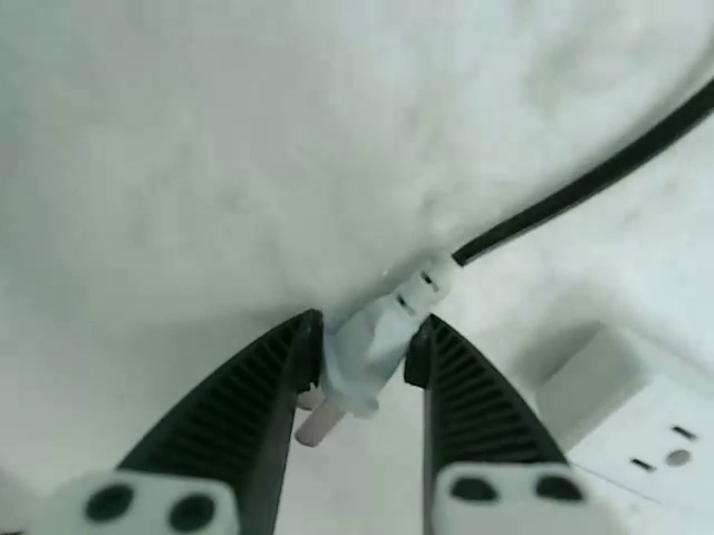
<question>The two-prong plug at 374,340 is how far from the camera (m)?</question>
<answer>0.121 meters</answer>
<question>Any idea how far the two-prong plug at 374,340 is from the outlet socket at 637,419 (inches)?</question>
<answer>2.6 inches</answer>
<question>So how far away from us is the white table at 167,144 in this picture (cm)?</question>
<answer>10.8 centimeters</answer>
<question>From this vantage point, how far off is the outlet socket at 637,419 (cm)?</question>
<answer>12.2 centimeters</answer>
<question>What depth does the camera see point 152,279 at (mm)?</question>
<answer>123 millimeters</answer>
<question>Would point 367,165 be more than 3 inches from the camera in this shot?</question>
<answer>yes</answer>
